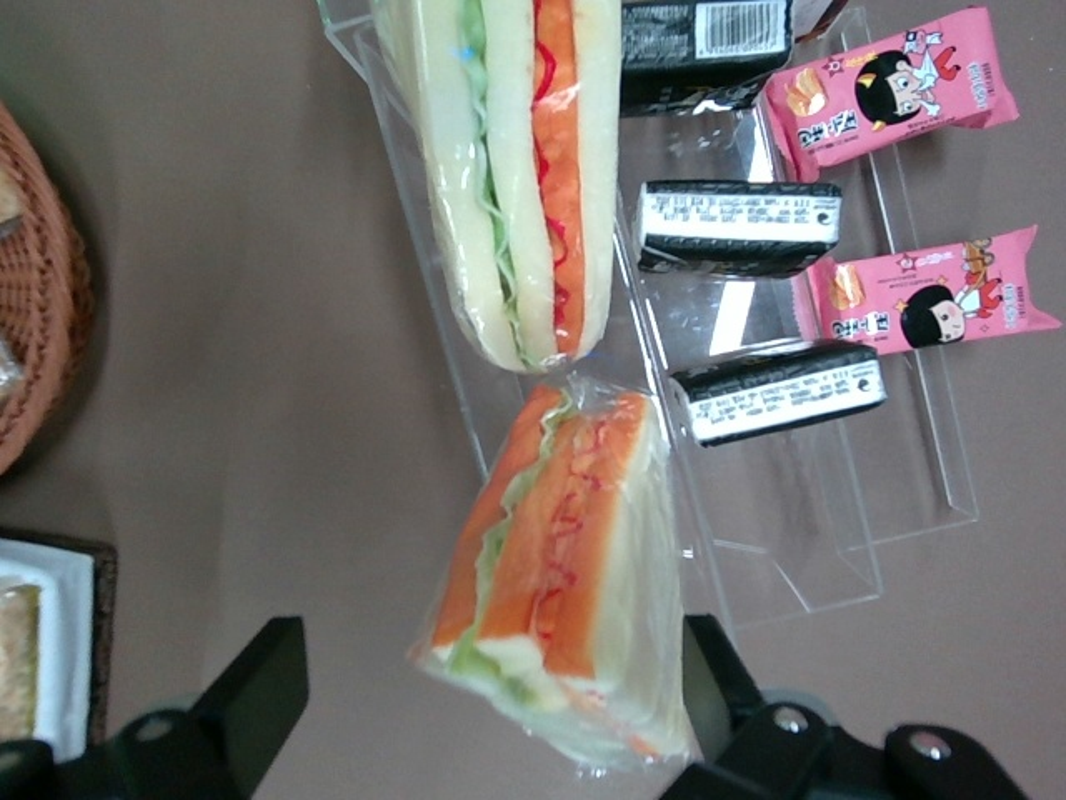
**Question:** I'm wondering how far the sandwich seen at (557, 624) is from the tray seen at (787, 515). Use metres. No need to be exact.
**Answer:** roughly 0.29 metres

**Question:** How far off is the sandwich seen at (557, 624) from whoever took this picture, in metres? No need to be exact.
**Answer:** Maybe 0.15 metres.

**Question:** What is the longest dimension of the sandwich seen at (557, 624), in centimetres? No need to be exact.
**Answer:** close to 11 centimetres

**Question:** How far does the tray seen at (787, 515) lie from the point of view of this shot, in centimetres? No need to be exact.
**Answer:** It's 39 centimetres away.

